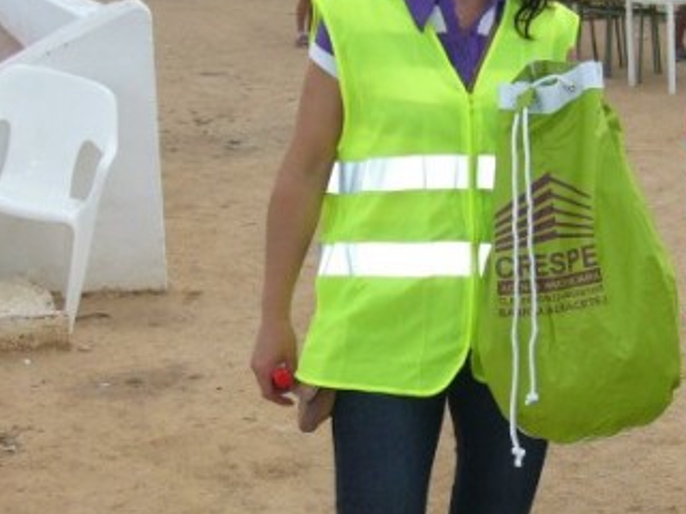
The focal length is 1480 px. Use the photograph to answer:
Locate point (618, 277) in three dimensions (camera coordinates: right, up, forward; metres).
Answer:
(0.46, -0.03, 2.44)

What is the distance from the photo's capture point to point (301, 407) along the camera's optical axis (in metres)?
2.60

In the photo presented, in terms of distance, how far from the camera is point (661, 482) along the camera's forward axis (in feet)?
15.1

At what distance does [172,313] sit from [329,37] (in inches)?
161

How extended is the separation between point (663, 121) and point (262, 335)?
351 inches

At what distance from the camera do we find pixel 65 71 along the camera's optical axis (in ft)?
21.5

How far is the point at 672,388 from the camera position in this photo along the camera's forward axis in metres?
2.48

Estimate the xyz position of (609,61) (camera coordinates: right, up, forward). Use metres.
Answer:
(2.58, 1.90, 14.15)

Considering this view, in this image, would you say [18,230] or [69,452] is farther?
[18,230]

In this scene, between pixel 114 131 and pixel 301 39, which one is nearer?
pixel 114 131

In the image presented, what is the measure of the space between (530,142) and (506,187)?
8 cm

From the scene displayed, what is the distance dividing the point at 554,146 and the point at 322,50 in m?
0.44

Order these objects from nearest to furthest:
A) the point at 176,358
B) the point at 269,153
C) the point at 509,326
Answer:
the point at 509,326 < the point at 176,358 < the point at 269,153

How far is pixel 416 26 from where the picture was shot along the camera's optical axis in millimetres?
2545

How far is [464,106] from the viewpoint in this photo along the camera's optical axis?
2541mm

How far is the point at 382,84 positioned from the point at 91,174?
173 inches

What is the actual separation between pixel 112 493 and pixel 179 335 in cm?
163

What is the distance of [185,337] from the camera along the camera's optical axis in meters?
6.19

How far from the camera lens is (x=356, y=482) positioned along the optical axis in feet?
8.23

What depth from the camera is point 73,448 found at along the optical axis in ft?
16.5

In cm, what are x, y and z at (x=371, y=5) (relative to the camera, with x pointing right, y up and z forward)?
(5, 43, 255)

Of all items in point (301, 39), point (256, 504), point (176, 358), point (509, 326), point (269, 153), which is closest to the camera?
point (509, 326)

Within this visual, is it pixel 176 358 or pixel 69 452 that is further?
pixel 176 358
